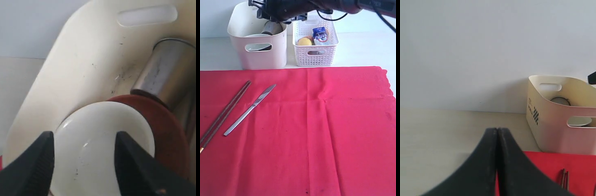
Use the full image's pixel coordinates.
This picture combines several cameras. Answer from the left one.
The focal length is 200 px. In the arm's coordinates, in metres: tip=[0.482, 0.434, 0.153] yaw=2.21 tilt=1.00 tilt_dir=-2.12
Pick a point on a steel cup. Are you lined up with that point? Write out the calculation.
Steel cup: pixel (170, 71)
Where the gripper would land, going straight down: (152, 181)
Offset right in the picture ≈ 0.052 m
Offset up in the picture ≈ 0.119 m
Picture right, in the arm's axes = (cos(yaw), sin(yaw)) = (cos(2.21), sin(2.21)) = (-0.597, 0.803)
Picture up, in the arm's axes = (-sin(yaw), cos(yaw)) = (-0.803, -0.597)
Move = offset right × picture right + offset up × picture up = 0.052 × (-0.597, 0.803) + 0.119 × (-0.803, -0.597) = (-0.127, -0.029) m
Goal = tip + move = (0.482, 0.434) + (-0.127, -0.029) = (0.355, 0.405) m
Length of the move = √((-0.127)² + (-0.029)²) = 0.130 m
Lined up (within 0.02 m)? 0.130 ≥ 0.02, so no
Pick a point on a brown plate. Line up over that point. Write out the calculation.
Brown plate: pixel (170, 127)
Where the gripper would land, going straight down: (152, 181)
Offset right in the picture ≈ 0.039 m
Offset up in the picture ≈ 0.047 m
Picture right, in the arm's axes = (cos(yaw), sin(yaw)) = (cos(2.21), sin(2.21)) = (-0.597, 0.803)
Picture up, in the arm's axes = (-sin(yaw), cos(yaw)) = (-0.803, -0.597)
Move = offset right × picture right + offset up × picture up = 0.039 × (-0.597, 0.803) + 0.047 × (-0.803, -0.597) = (-0.061, 0.003) m
Goal = tip + move = (0.482, 0.434) + (-0.061, 0.003) = (0.421, 0.437) m
Length of the move = √((-0.061)² + 0.003²) = 0.061 m
Already lined up (within 0.02 m)? 0.061 ≥ 0.02, so no
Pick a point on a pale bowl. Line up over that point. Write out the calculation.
Pale bowl: pixel (108, 118)
Where the gripper would land, going straight down: (152, 181)
Offset right in the picture ≈ -0.031 m
Offset up in the picture ≈ 0.069 m
Picture right, in the arm's axes = (cos(yaw), sin(yaw)) = (cos(2.21), sin(2.21)) = (-0.597, 0.803)
Picture up, in the arm's axes = (-sin(yaw), cos(yaw)) = (-0.803, -0.597)
Move = offset right × picture right + offset up × picture up = -0.031 × (-0.597, 0.803) + 0.069 × (-0.803, -0.597) = (-0.037, -0.066) m
Goal = tip + move = (0.482, 0.434) + (-0.037, -0.066) = (0.445, 0.368) m
Length of the move = √((-0.037)² + (-0.066)²) = 0.076 m
Already lined up (within 0.02 m)? 0.076 ≥ 0.02, so no
